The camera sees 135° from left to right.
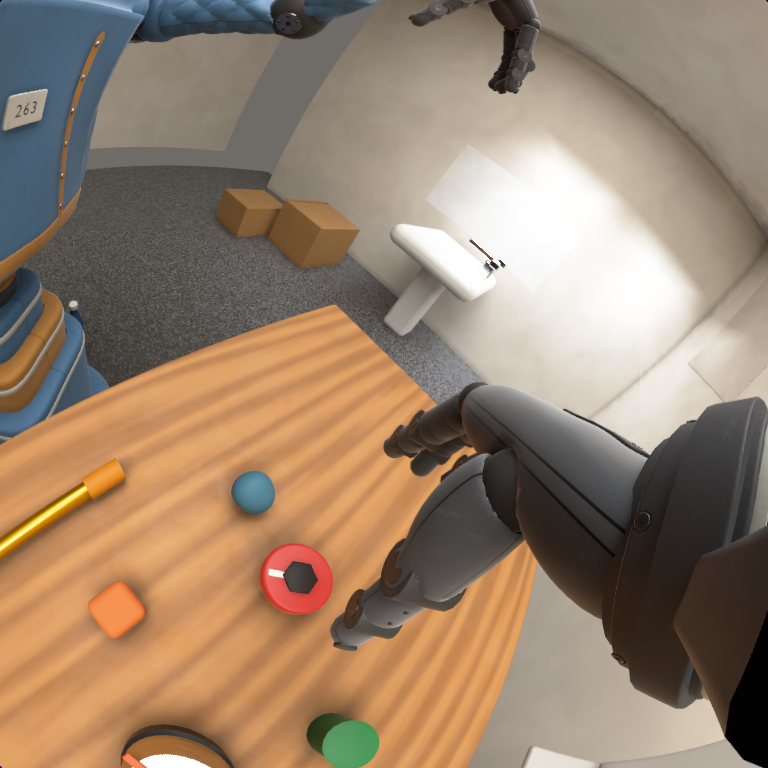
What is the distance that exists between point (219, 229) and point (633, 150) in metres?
2.874

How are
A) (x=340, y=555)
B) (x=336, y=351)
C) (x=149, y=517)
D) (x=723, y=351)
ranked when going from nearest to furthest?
1. (x=149, y=517)
2. (x=340, y=555)
3. (x=336, y=351)
4. (x=723, y=351)

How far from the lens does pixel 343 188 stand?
243.3cm

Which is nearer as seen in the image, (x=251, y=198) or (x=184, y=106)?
(x=251, y=198)

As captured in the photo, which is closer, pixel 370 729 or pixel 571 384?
pixel 370 729

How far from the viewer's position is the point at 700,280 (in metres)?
1.392

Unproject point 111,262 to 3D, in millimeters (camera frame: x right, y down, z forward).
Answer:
(-1397, -623, 1178)

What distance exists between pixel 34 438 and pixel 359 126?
2943 mm

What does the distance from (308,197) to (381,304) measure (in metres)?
1.342

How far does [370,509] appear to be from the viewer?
37.0 cm

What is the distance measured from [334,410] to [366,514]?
14.8 cm

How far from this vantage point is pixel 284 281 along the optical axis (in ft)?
6.185

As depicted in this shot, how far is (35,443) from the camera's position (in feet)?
0.591

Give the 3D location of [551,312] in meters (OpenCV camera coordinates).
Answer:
(1.184, -0.505, 2.061)

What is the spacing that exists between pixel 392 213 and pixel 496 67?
4.881 feet

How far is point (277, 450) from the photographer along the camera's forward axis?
1.155 feet

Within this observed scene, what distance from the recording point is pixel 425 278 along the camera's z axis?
6.339 ft

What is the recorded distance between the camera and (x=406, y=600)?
8.9cm

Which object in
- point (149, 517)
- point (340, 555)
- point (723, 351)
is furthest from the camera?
point (723, 351)

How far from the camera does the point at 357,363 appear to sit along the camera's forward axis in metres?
0.533

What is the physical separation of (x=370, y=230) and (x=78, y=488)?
2.672 m

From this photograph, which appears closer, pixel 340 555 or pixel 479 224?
pixel 340 555

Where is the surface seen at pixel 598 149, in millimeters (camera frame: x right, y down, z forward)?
(1424, -1557, 1434)
